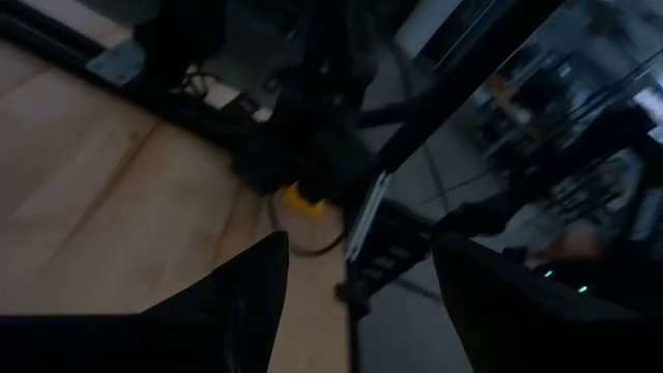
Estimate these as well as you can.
The estimated depth of the point at (490, 105) from the camera is four hundred twenty-seven centimetres.
The point at (42, 150) appears at a camera distance of thirty-six centimetres.
The camera sees the point at (242, 171) at a depth of forty-two centimetres.
